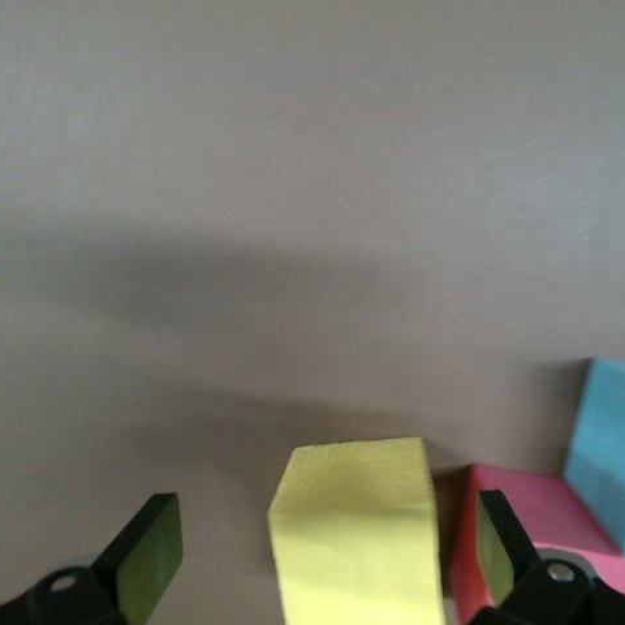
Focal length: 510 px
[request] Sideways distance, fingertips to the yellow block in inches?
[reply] 0.4 to the right
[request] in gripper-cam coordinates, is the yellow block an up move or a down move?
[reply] down
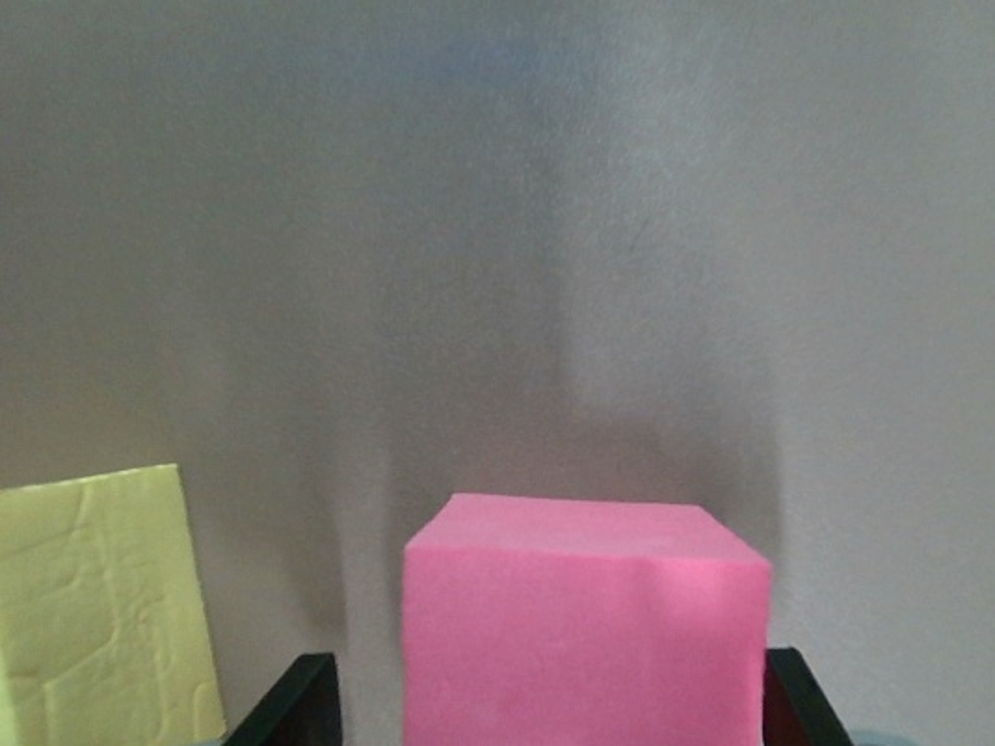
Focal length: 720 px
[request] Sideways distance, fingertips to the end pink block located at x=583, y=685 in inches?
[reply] 0.3 to the right
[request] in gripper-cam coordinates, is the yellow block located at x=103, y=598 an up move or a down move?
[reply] up
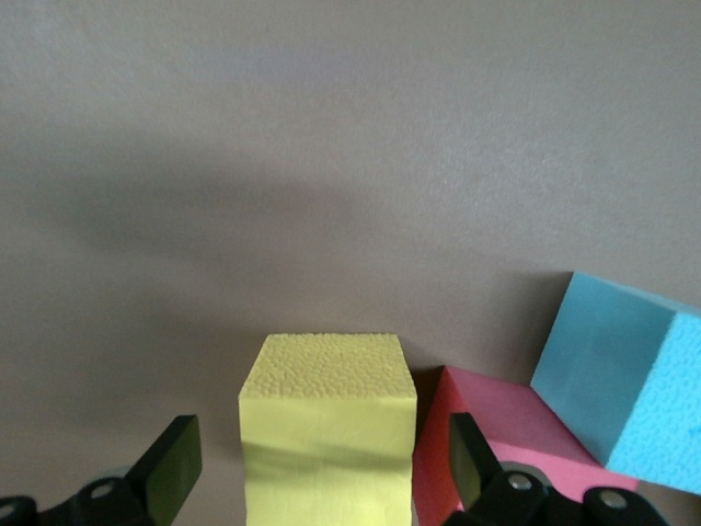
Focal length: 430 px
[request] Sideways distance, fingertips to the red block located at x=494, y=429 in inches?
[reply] 2.4 to the right
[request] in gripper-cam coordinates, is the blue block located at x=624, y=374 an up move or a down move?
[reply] up
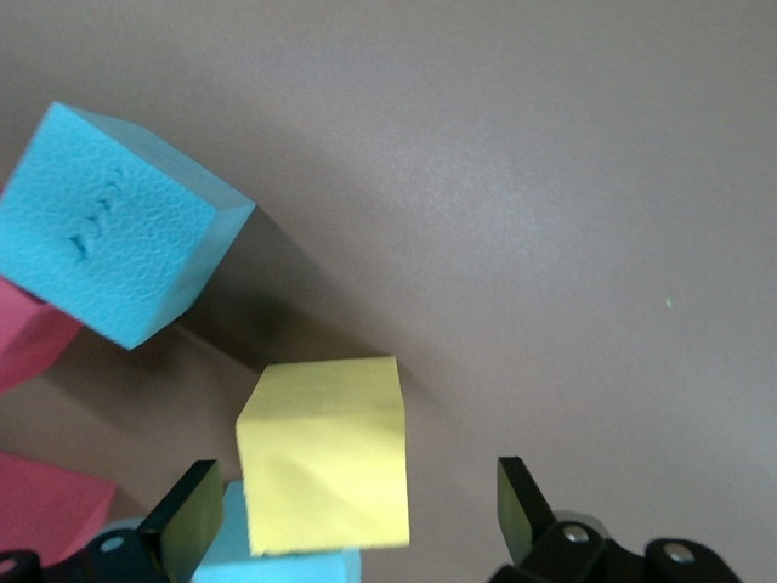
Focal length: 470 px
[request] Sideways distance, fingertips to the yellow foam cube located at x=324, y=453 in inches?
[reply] 0.5 to the left
